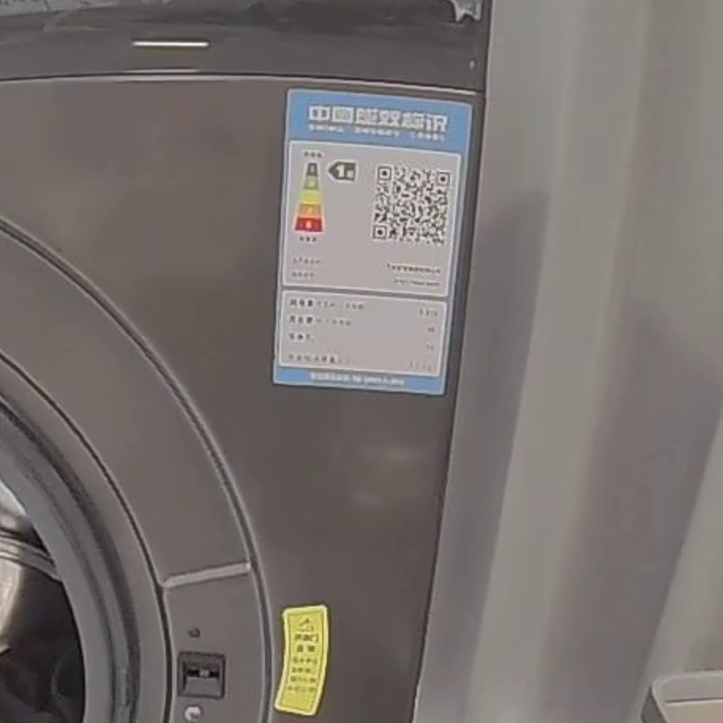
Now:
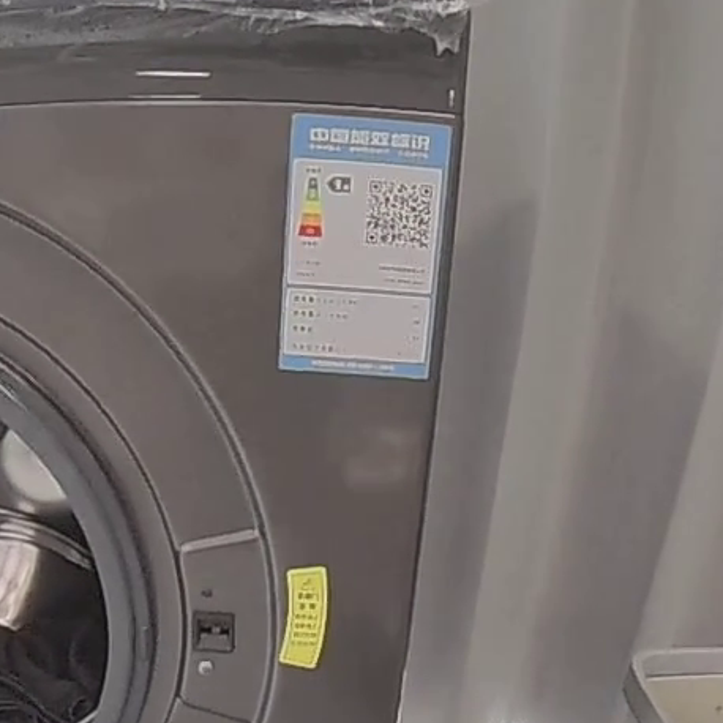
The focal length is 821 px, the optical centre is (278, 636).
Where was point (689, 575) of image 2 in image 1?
[705, 588]
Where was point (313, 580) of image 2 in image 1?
[311, 618]
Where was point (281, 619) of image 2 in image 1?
[276, 662]
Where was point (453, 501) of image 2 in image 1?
[460, 511]
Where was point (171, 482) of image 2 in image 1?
[153, 509]
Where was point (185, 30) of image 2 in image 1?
out of view
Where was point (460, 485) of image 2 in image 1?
[467, 495]
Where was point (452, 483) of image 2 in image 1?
[459, 493]
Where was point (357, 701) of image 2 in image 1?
out of view
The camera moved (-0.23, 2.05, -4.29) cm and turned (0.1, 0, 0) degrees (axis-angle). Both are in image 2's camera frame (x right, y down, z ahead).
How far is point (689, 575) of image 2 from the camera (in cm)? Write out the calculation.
Match in image 1: (705, 588)
Lens distortion: too large to triangulate
Estimated depth ≈ 95.3 cm
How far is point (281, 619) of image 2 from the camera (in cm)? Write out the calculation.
Match in image 1: (276, 662)
Lens distortion: small
Without the rotation = (276, 662) rotated by (-0.1, 0, 0) degrees = (276, 663)
Disparity in y = 663 - 619 = 44 px
Pixels from centre = 663 - 636 = 27 px
Depth = (focal length × move down - pixels from centre × move ahead) / disparity = (821 × 2.05 - 27 × (-4.29)) / 44 = (1683.05 - (-115.83)) / 44 = 1798.88 / 44 = 40.9 cm
